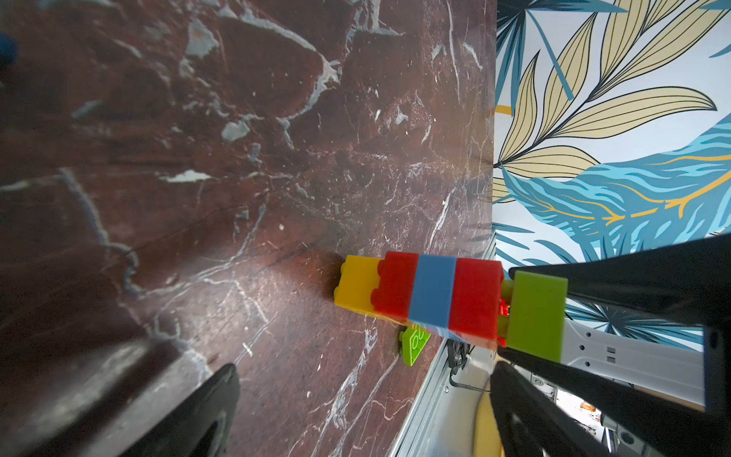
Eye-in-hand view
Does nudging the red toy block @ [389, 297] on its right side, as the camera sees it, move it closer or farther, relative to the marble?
Closer.

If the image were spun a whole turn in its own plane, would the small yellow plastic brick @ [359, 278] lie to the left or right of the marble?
Right.

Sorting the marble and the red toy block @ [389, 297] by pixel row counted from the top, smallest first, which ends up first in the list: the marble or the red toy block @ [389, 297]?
The marble.

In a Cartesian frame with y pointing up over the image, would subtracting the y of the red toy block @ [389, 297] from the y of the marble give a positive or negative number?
Positive.

